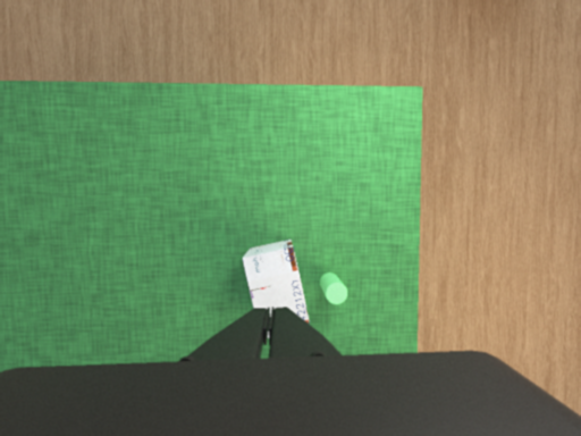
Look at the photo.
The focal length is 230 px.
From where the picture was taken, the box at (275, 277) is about 381 mm away.
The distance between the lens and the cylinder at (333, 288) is 416 mm.
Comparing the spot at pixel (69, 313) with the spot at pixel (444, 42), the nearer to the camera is the spot at pixel (69, 313).
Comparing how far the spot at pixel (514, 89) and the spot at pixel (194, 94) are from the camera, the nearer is the spot at pixel (194, 94).
